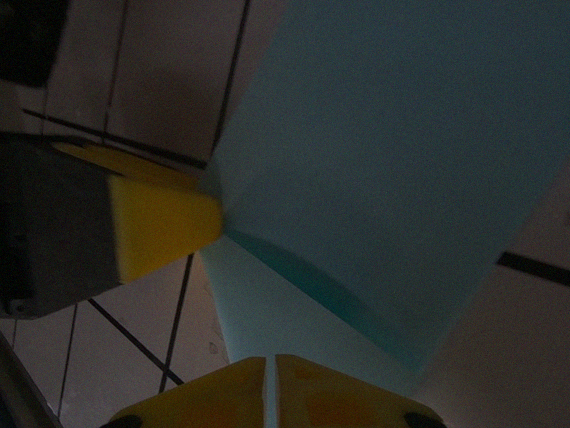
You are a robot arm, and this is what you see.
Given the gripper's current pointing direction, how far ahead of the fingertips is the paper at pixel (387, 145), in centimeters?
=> 4.8
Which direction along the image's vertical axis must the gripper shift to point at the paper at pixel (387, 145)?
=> up
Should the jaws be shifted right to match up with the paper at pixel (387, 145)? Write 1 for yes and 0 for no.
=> 1
